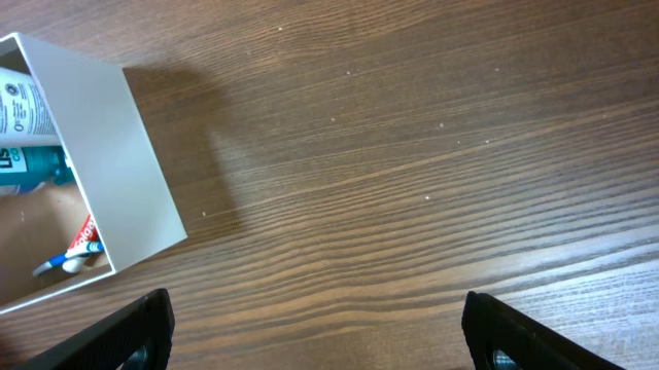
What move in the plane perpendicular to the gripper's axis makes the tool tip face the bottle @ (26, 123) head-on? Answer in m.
0.215 meters left, then 0.012 meters up
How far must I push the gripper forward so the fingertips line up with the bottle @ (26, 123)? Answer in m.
0.158 meters
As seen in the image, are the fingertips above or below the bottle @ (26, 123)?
below
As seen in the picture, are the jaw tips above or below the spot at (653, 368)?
above
